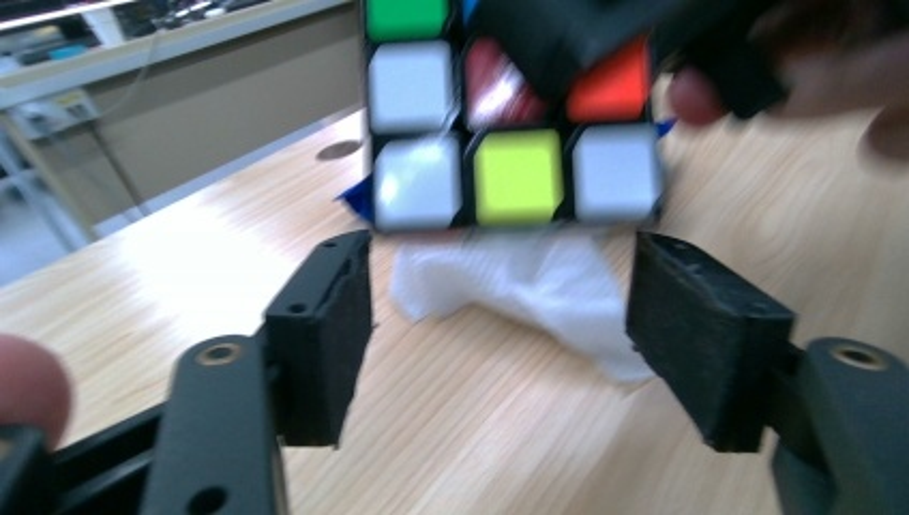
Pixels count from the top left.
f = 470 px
Quick check: width of the cube in centimeters? Just the number.
Answer: 1.9
Is it the tissue or the cube that's farther from the camera?
Answer: tissue
Not the pixel distance, the real one: how far is the tissue near [515, 290] from the cube near [515, 170] in centimeters? Just the number.
Answer: 12.7
